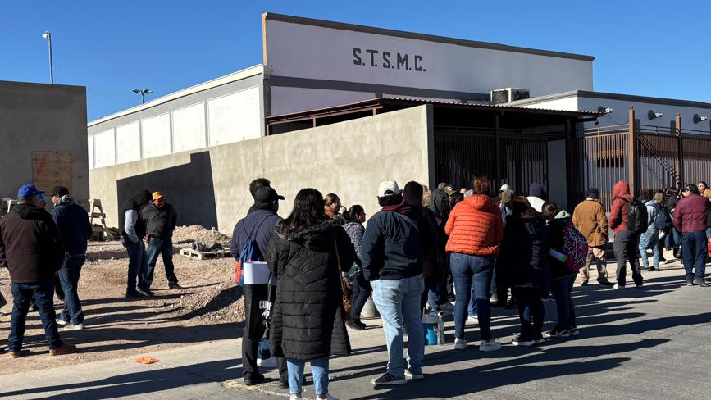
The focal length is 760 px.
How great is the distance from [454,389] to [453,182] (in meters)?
12.3

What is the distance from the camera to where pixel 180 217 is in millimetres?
27837

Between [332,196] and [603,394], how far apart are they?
450 cm

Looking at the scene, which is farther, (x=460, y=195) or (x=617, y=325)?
(x=460, y=195)

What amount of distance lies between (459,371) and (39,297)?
4606 millimetres

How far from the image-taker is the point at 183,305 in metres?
11.6

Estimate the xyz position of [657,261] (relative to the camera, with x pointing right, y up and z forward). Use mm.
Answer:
(6474, -1325, 16057)

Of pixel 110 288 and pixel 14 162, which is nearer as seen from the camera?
pixel 110 288

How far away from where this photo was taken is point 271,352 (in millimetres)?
6093

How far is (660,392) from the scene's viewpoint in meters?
6.10

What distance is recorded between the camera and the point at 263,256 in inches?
259

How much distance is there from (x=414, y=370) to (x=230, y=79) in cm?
2396

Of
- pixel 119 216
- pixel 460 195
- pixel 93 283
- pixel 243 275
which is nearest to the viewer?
pixel 243 275

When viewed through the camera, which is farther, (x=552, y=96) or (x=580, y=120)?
(x=552, y=96)

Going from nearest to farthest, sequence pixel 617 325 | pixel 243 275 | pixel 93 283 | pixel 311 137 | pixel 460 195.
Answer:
pixel 243 275 → pixel 617 325 → pixel 460 195 → pixel 93 283 → pixel 311 137

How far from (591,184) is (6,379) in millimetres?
19168

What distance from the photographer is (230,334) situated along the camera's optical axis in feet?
32.0

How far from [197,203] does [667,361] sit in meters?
21.2

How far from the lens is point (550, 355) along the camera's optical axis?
7.70m

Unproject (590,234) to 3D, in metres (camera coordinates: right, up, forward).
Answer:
(3.99, -0.59, 12.74)

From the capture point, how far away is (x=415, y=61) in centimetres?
3206

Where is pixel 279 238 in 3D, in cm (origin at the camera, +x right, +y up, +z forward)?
(-59, -30, 594)

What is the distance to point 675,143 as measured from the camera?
2405cm
